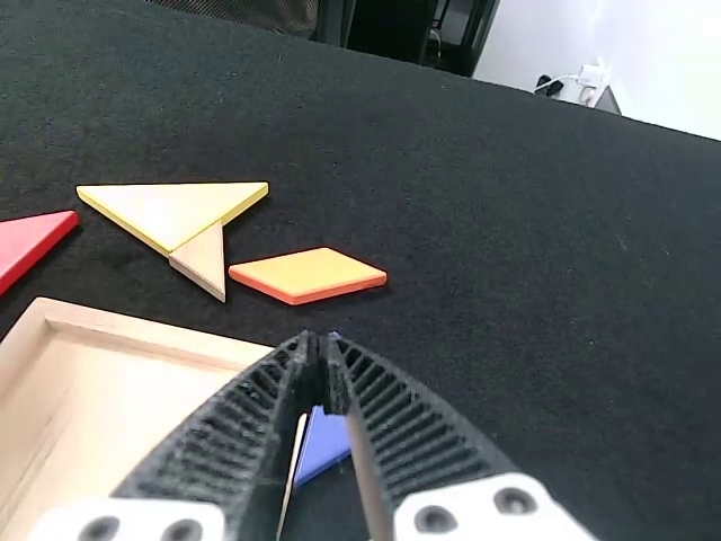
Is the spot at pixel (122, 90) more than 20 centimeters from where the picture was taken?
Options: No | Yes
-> Yes
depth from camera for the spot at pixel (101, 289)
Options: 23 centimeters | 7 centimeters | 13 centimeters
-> 23 centimeters
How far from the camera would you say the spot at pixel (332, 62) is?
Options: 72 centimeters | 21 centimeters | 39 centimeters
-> 39 centimeters
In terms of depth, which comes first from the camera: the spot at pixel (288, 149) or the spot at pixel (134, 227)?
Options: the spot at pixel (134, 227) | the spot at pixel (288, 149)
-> the spot at pixel (134, 227)
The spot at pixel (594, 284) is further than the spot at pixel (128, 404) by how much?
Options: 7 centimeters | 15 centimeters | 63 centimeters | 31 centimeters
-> 7 centimeters
